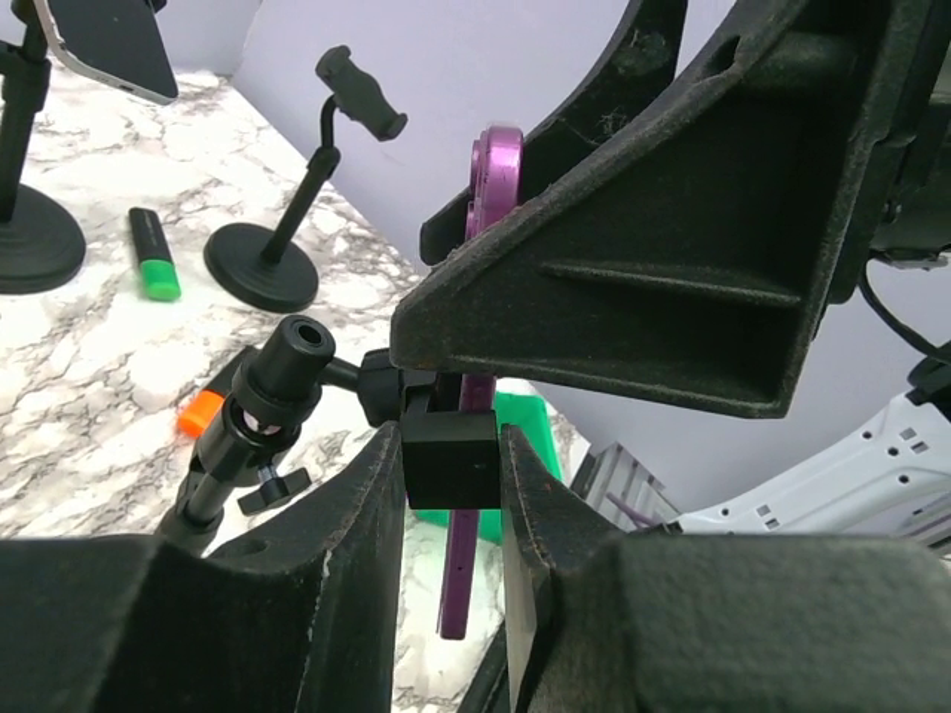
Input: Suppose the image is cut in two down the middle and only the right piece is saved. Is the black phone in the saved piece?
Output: no
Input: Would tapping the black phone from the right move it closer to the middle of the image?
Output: no
